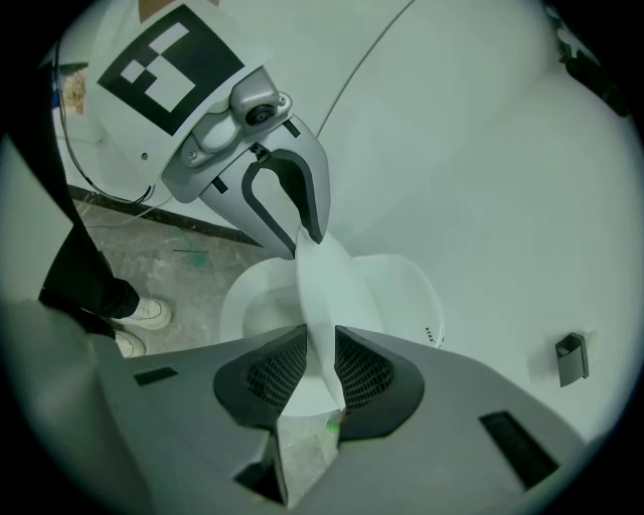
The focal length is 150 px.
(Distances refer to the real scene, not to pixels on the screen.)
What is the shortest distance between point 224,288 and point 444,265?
102.4 cm

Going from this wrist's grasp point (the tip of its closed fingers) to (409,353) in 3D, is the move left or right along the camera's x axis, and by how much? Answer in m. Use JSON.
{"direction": "right", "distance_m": 0.049}

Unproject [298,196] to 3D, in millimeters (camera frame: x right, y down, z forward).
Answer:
(-23, -56, 141)

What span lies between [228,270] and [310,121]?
69.8 cm

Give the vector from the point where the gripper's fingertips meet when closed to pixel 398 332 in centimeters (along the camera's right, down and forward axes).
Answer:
(24.3, 18.9, 30.4)

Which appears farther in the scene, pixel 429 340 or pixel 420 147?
pixel 420 147

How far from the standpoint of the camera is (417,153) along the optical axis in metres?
0.567

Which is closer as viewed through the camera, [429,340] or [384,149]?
[429,340]

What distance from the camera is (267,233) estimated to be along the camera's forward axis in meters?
0.125

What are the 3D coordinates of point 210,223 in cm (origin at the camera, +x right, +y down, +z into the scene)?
(-52.1, -14.1, 61.1)

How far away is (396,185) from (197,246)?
40.77 inches

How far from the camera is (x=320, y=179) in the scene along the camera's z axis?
0.409 ft

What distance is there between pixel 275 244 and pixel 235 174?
66 millimetres

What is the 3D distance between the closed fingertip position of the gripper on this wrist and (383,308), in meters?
0.430

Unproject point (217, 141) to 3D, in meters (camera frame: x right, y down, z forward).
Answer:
(-0.060, -0.064, 0.065)

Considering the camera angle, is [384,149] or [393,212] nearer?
[384,149]

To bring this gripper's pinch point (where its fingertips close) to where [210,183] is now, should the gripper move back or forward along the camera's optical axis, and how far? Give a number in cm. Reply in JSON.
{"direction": "back", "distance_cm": 2.2}

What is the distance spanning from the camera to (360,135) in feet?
1.562

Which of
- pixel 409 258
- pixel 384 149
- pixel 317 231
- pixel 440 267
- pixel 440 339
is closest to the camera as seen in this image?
pixel 317 231

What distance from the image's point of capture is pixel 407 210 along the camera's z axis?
806 millimetres

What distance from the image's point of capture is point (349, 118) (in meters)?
0.416

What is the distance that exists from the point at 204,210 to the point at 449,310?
46.25 inches

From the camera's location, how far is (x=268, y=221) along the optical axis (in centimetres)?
12.2

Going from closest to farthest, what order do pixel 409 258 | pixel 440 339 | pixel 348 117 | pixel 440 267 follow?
1. pixel 440 339
2. pixel 348 117
3. pixel 440 267
4. pixel 409 258

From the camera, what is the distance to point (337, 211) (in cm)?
79.7

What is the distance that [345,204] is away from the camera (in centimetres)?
76.6

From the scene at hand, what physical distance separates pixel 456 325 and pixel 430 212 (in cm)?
57.3
